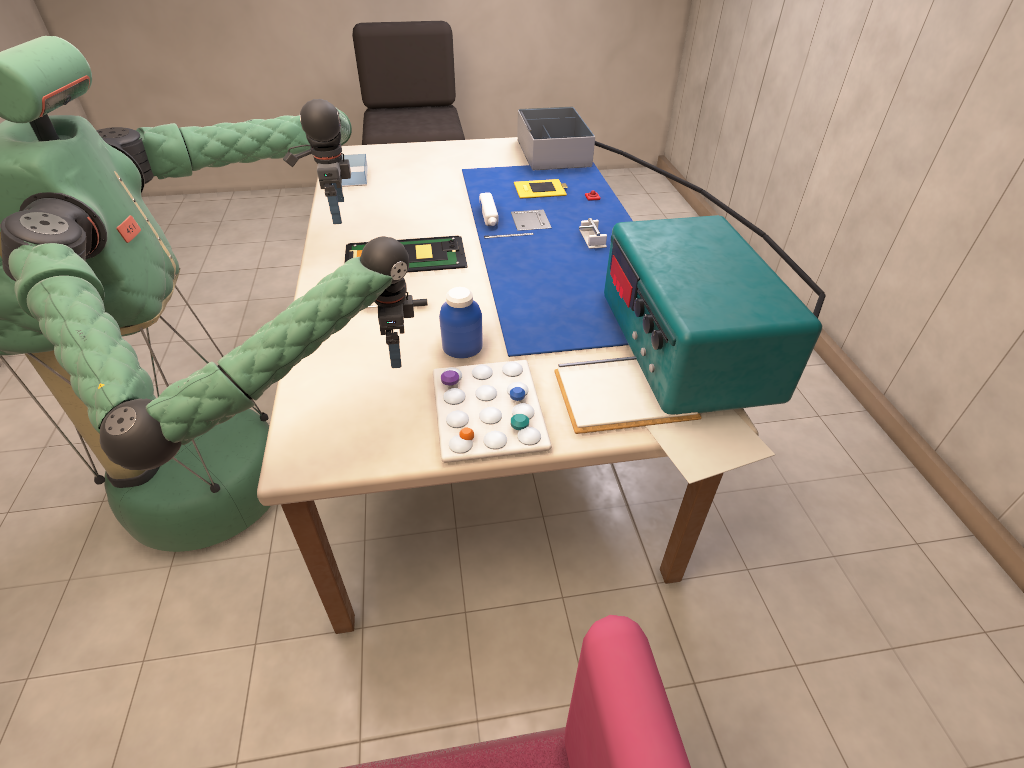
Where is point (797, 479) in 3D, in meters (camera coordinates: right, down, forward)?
(1.038, 0.347, 2.144)

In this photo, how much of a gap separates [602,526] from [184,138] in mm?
1689

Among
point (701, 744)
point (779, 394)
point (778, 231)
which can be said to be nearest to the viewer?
point (779, 394)

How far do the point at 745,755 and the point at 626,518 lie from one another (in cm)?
73.7

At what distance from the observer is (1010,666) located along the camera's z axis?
1.658 meters

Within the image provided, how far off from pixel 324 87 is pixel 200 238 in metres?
1.171

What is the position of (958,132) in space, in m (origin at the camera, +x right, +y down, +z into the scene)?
(1.456, -0.820, 1.923)

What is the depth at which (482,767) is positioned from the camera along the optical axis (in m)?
1.352

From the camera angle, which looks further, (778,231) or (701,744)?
(778,231)

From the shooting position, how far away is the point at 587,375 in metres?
1.441

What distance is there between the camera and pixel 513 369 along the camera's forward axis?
143.6 centimetres

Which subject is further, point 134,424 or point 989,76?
point 989,76

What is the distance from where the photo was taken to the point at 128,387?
38.29 inches

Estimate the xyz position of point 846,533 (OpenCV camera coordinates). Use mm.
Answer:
(1121, 501, 1976)

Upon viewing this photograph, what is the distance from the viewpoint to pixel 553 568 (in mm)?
1871

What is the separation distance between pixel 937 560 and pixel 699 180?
2596 millimetres

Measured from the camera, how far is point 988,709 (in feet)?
5.163

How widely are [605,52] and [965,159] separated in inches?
94.46

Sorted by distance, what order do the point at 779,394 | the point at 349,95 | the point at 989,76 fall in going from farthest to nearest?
1. the point at 349,95
2. the point at 989,76
3. the point at 779,394

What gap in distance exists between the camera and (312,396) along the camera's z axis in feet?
4.606

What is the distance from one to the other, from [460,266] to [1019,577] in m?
1.985

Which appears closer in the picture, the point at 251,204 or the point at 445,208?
the point at 445,208

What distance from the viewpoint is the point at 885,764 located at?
4.846 feet
